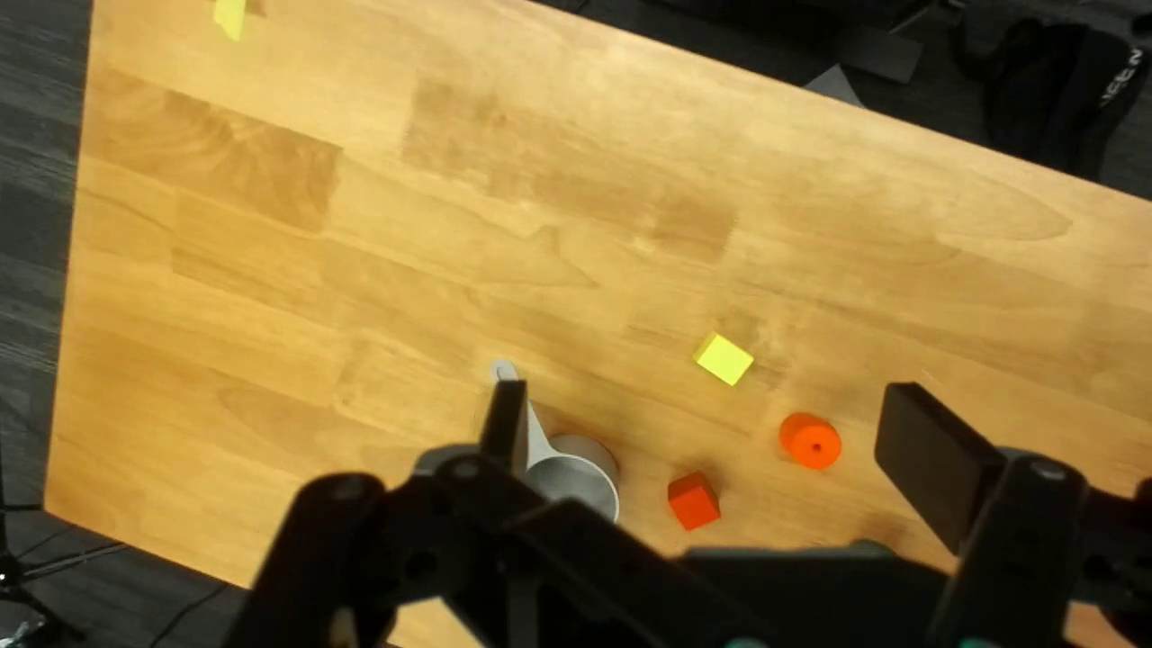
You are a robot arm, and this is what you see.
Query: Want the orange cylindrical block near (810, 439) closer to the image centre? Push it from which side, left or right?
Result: right
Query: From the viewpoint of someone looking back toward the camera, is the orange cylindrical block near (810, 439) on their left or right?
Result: left
